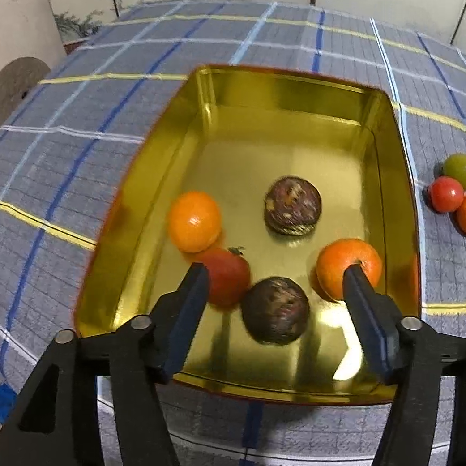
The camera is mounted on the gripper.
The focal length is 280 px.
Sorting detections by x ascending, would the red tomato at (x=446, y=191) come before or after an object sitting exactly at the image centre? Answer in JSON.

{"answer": "after"}

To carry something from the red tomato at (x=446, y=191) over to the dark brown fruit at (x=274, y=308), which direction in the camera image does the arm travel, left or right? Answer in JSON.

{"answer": "left"}

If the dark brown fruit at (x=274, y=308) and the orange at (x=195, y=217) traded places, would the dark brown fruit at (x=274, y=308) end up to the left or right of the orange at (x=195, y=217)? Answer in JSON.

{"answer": "left"}

